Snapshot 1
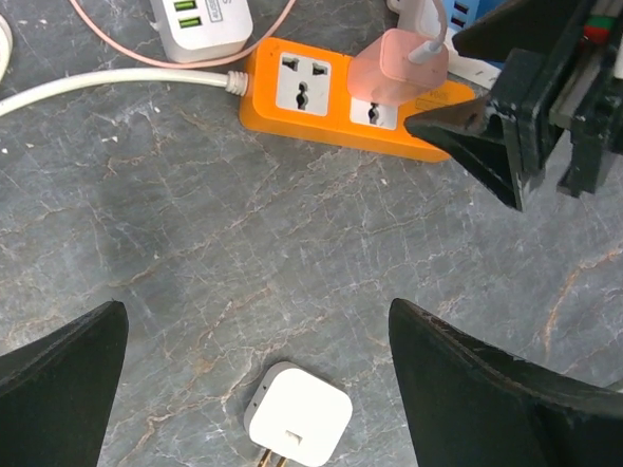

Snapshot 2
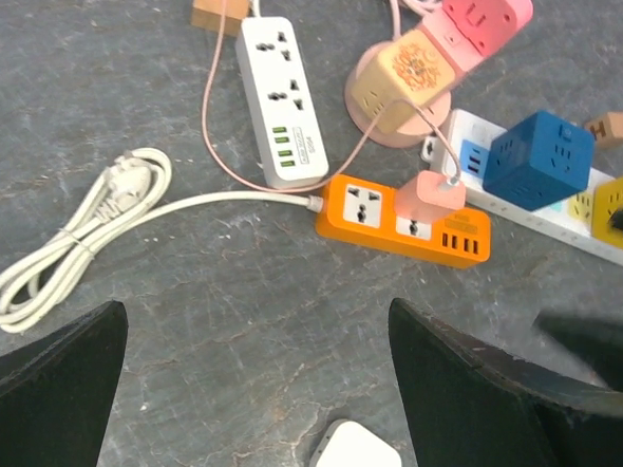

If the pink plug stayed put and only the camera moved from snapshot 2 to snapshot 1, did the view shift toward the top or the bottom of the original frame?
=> The bottom
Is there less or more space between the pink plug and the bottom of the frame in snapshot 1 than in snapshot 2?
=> More
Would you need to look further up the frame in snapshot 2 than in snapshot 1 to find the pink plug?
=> No
